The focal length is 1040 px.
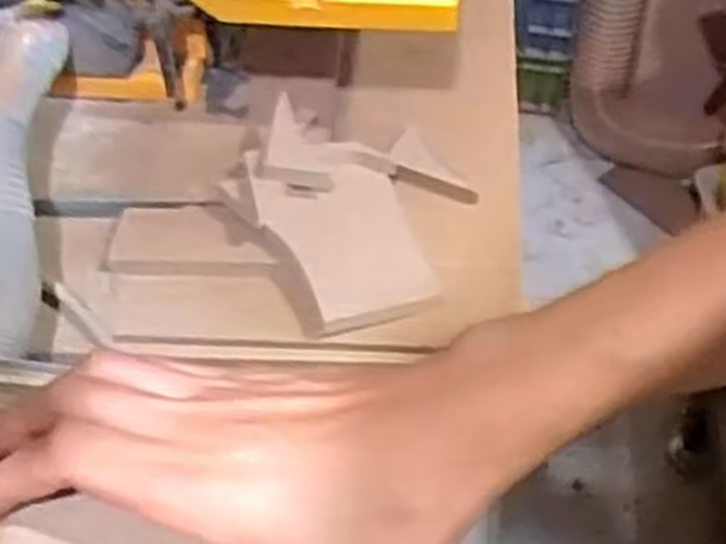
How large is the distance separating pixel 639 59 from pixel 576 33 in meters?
0.129

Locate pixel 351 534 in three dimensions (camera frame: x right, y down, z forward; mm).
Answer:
(-3, 75, 307)

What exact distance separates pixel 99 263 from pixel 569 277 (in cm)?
121.7

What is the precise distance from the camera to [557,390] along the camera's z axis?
32.4 centimetres

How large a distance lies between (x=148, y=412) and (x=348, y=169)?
13.06 inches

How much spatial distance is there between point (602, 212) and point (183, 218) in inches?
51.08

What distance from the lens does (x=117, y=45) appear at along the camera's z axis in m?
0.658

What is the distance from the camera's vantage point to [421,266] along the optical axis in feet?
2.009

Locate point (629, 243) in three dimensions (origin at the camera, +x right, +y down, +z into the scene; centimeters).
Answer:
(47.4, -4.9, 182.4)

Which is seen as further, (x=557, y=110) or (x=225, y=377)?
(x=557, y=110)

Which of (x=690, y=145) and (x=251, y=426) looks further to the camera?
(x=690, y=145)

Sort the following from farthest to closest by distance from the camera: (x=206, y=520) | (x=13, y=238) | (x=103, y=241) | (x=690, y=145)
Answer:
(x=690, y=145)
(x=103, y=241)
(x=13, y=238)
(x=206, y=520)

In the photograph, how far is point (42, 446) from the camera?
1.056ft

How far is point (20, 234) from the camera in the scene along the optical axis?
568mm

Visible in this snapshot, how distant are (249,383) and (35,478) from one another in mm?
68

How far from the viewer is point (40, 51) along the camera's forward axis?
63.1 cm

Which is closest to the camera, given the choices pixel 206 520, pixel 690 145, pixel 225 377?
pixel 206 520

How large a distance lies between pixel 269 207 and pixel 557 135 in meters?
1.335

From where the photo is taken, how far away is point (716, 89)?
1804mm

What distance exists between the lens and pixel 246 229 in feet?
2.009

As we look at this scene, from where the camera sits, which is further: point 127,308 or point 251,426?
point 127,308

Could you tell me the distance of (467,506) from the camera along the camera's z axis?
0.315m

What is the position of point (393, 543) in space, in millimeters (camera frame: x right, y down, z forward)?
(9, 78, 308)
